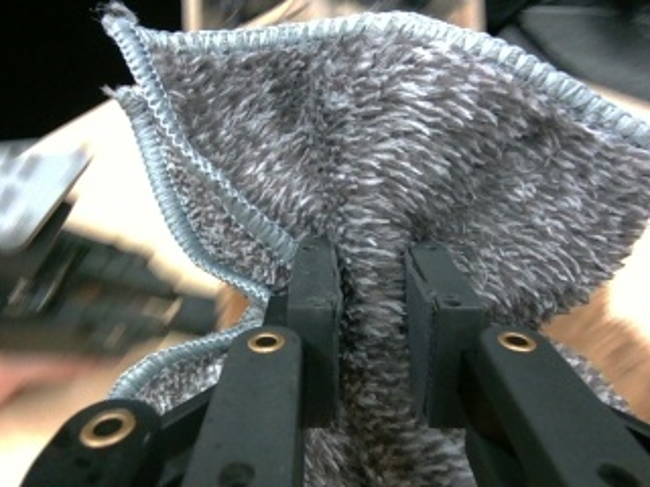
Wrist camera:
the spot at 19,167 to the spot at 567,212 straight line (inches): 8
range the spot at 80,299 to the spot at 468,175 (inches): 8
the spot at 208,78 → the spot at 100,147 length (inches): 15
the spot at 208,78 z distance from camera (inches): 4
